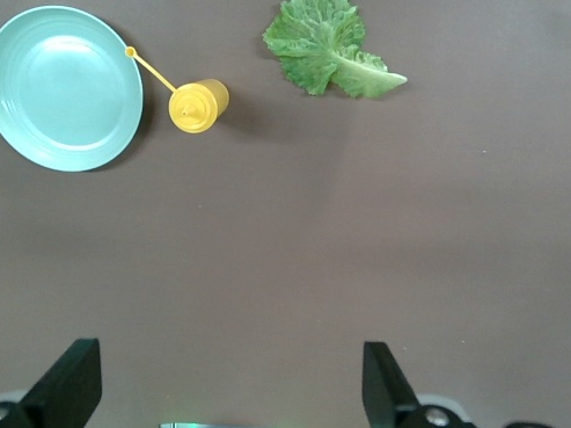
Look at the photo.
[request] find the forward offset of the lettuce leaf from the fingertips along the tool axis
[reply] 39.2 cm.
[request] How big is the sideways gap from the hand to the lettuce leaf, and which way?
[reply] 7.4 cm right.
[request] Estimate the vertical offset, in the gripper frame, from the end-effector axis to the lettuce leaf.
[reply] 19.7 cm up.
